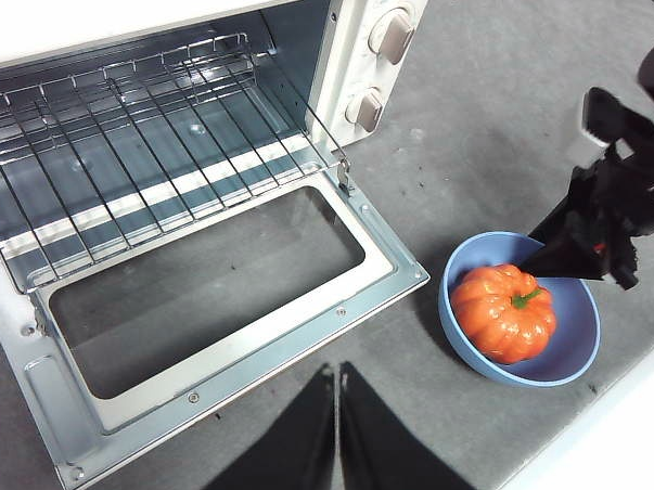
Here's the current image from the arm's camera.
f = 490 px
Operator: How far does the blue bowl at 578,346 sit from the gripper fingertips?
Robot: 0.344m
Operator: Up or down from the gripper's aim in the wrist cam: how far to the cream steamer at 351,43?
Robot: up: 0.093m
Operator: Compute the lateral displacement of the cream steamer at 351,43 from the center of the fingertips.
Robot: right: 0.009m
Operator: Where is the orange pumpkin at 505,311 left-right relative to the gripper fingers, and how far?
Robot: right: 0.134m
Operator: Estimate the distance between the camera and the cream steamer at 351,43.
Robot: 0.365m
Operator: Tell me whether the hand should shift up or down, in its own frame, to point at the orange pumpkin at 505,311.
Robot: down
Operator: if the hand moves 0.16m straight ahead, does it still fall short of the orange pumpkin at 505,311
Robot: yes
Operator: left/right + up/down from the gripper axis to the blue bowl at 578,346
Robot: right: 0.195m and down: 0.136m
